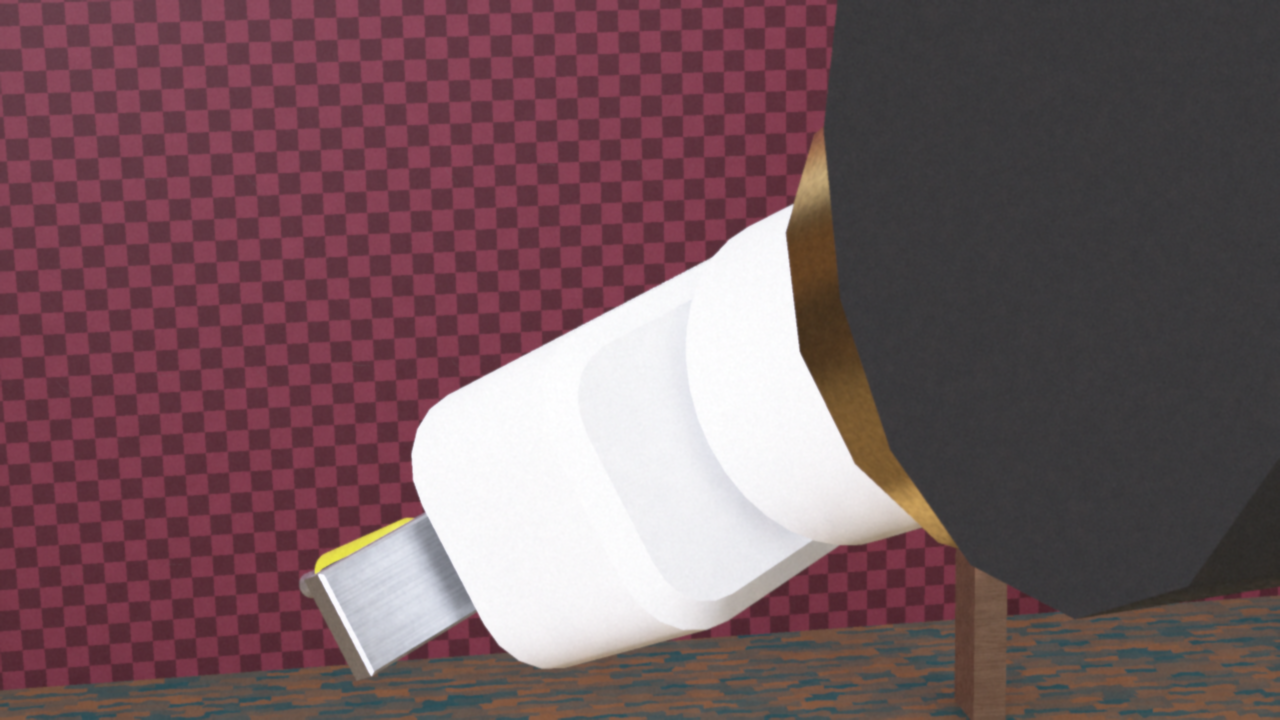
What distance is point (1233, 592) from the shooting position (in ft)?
0.76

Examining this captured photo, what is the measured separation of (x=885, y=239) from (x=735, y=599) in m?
0.08

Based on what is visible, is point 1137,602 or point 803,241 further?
point 803,241

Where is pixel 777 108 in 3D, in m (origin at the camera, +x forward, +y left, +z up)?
(3.824, -0.242, 0.443)

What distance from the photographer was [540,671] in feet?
12.56

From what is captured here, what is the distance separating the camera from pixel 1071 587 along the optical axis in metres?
0.23

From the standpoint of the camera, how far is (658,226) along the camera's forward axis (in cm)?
382.9

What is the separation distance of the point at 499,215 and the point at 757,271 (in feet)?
11.44

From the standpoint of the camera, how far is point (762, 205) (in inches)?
151.70

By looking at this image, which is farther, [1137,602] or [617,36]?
[617,36]

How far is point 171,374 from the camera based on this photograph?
3734 millimetres

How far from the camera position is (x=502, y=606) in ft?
1.10

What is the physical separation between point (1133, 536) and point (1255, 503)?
0.02 m

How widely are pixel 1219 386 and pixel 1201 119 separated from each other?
0.081 ft

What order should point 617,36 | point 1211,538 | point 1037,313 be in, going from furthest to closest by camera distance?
point 617,36
point 1037,313
point 1211,538

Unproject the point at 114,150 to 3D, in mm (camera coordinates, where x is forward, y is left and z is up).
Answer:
(3646, 883, 352)

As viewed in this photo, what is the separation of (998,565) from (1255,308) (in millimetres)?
55

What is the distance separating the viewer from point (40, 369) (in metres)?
3.69

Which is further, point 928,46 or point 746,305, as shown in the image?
point 746,305

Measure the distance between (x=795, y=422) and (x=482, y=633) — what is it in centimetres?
366.2

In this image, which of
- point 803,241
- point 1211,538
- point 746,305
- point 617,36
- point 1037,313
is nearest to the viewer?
point 1211,538

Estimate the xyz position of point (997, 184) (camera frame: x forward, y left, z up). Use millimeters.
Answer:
(233, -38, 19)

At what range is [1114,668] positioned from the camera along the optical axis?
12.419 feet
